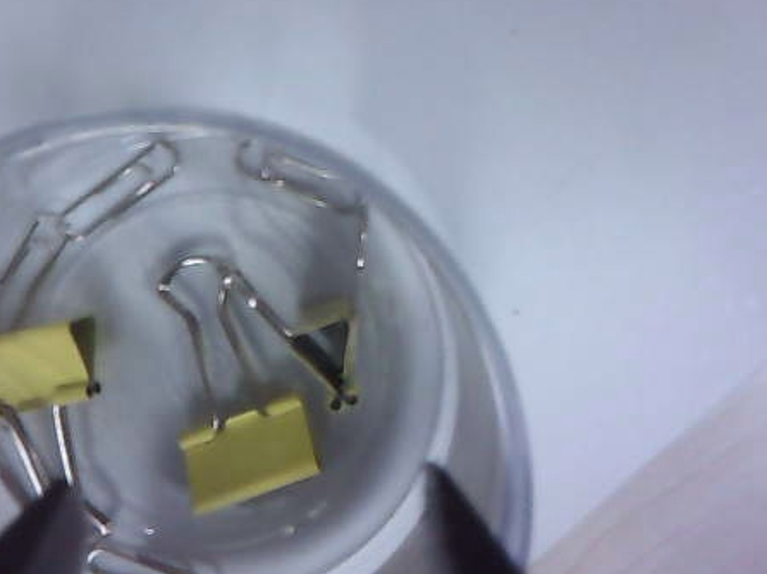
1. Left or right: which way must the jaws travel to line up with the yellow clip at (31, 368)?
Left.
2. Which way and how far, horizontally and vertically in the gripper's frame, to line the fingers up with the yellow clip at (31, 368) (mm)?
Left by 48 millimetres / down by 25 millimetres.
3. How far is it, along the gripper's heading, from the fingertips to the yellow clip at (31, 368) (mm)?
49 millimetres.
